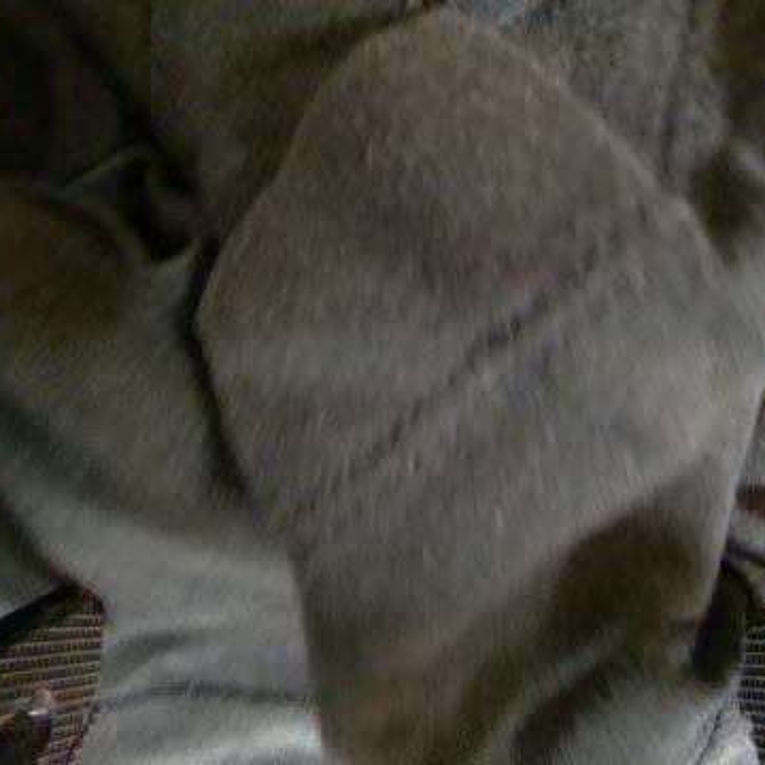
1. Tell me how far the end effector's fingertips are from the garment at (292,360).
4.2 centimeters.
